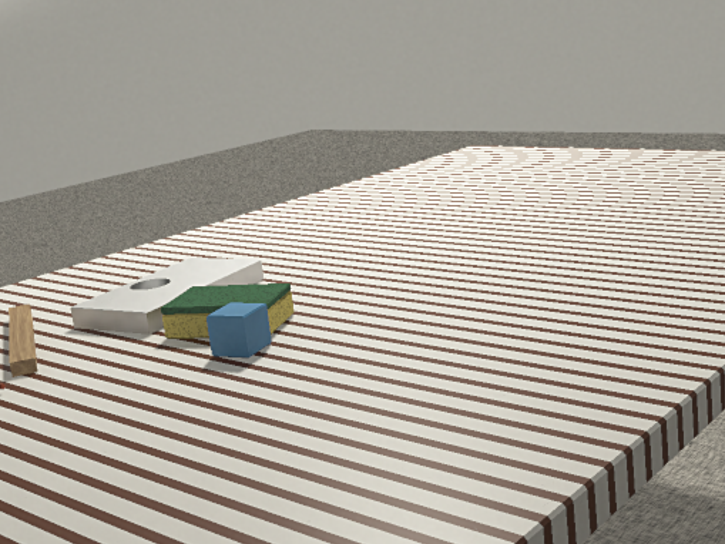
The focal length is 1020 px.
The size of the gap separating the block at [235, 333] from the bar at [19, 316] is 0.13 meters.
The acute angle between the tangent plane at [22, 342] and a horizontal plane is 0 degrees.
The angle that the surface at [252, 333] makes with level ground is 89 degrees.
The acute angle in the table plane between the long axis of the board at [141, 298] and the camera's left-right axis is 59 degrees.
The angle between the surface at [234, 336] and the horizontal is 90 degrees.
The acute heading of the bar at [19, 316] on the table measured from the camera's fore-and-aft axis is 17 degrees.
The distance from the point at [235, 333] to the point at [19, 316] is 0.25 meters.
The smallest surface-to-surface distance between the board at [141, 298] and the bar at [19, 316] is 0.03 meters.
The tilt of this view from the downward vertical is 75 degrees.
